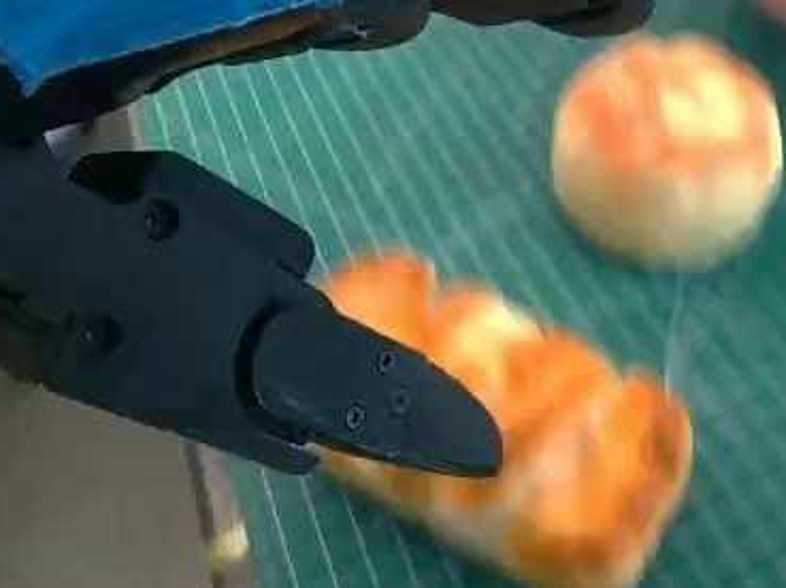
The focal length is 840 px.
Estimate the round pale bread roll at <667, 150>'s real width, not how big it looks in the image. 69 mm.
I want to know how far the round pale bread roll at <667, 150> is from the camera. 245 mm.
